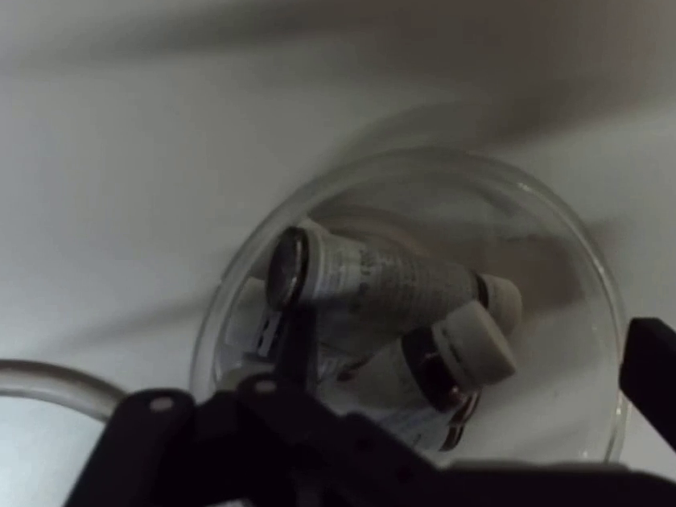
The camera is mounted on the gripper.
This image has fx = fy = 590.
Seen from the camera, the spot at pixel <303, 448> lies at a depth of 91 mm.
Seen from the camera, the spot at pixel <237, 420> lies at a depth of 111 mm.
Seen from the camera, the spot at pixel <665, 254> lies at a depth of 259 mm.
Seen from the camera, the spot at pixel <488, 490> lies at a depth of 86 mm.
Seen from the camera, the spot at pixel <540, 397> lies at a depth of 239 mm.
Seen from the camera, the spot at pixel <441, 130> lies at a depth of 225 mm.
